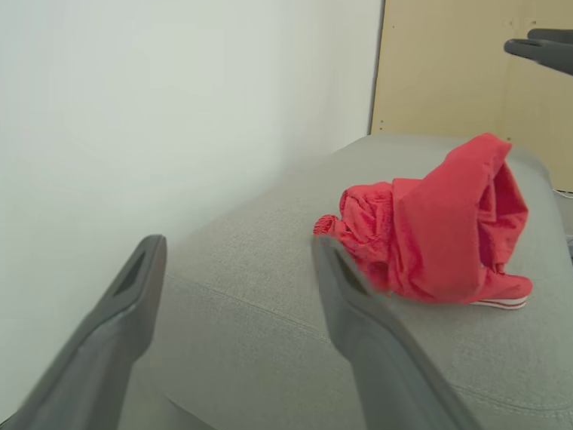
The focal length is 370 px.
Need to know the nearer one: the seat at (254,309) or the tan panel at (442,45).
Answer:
It looks like the seat is nearer.
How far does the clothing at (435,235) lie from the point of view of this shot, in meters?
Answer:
It's roughly 0.360 meters from the lens.
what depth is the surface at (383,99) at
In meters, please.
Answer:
1.757 meters or so.
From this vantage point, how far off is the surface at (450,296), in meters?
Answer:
Around 0.370 meters.
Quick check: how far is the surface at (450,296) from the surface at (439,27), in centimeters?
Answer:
Approximately 157.0 centimeters.
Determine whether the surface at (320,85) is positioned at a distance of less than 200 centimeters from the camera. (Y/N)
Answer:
Y
